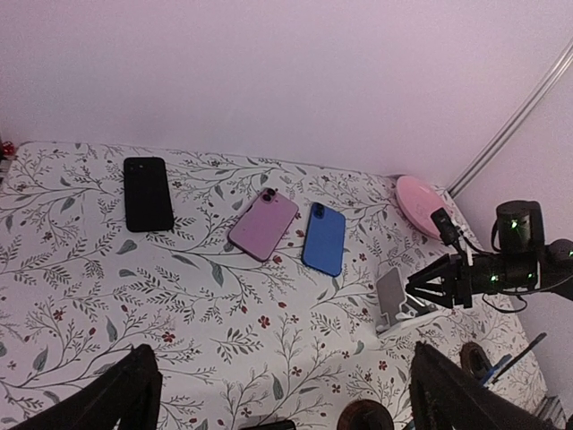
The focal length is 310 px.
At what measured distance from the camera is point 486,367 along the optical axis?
45.8 cm

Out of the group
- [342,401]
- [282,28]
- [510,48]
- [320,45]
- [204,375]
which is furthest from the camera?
[510,48]

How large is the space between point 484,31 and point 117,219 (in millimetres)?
758

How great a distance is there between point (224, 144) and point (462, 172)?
74.3cm

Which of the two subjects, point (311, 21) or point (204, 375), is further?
point (311, 21)

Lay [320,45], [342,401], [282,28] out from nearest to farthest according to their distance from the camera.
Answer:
[342,401], [282,28], [320,45]

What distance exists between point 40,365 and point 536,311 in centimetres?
103.5

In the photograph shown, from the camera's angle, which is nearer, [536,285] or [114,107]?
[536,285]

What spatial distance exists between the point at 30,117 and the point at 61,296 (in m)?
0.31

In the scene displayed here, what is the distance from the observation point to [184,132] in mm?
504

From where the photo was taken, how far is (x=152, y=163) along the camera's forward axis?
475 millimetres

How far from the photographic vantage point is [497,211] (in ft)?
1.16

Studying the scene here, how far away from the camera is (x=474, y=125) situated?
2.269ft

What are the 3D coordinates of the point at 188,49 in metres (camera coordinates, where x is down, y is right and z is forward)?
(-0.234, -0.139, 0.389)

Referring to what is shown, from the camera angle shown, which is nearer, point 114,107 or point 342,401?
point 342,401

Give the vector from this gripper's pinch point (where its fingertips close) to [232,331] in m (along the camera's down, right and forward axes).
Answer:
(0.101, -0.065, 0.267)

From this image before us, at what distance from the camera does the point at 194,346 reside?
12.99 inches

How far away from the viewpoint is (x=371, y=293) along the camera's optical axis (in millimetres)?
491

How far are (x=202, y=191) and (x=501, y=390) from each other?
72.1 centimetres

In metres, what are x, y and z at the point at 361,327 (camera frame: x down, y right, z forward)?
(0.181, 0.120, 0.440)

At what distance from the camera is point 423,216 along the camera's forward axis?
2.334 ft

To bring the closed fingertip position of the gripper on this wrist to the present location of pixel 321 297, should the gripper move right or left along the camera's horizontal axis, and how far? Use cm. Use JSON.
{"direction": "right", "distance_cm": 5.8}

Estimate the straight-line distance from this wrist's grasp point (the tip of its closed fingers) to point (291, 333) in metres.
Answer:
0.32

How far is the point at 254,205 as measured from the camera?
0.51 m

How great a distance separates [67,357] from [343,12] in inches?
23.41

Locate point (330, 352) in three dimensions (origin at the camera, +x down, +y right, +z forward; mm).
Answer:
(199, 66, 393)

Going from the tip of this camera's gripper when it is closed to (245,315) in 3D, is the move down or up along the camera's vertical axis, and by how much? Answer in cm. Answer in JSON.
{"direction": "down", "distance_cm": 8.6}
